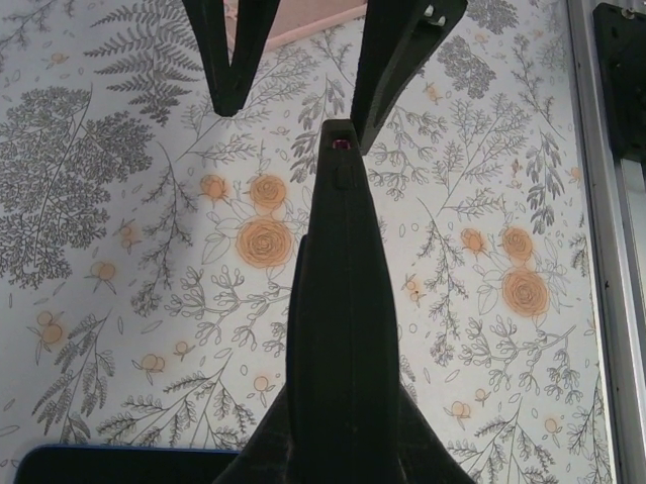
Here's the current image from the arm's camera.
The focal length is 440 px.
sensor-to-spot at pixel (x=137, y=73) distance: 346 millimeters
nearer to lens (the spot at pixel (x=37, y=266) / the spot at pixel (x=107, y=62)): The spot at pixel (x=37, y=266)
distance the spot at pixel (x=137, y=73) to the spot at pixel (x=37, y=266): 166 millimeters
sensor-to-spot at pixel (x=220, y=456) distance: 253 millimeters
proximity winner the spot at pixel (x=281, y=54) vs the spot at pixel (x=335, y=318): The spot at pixel (x=335, y=318)
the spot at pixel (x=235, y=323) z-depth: 289 millimeters
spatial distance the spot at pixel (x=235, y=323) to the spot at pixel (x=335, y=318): 233 millimeters
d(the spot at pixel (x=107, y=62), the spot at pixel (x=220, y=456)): 301 millimeters
